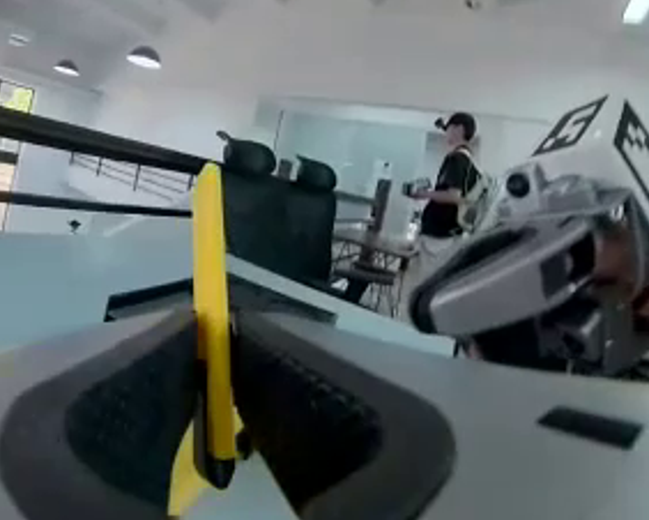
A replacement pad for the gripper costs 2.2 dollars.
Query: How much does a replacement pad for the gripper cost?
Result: 2.2 dollars
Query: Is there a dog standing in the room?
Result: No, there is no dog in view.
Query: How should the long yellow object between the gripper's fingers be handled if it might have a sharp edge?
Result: Hold it firmly by its body and keep any edge pointed away from people.
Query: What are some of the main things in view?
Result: Yellow tool, gripper fingers, robot arm, chairs, person
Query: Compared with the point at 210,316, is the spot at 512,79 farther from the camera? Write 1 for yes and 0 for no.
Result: 1
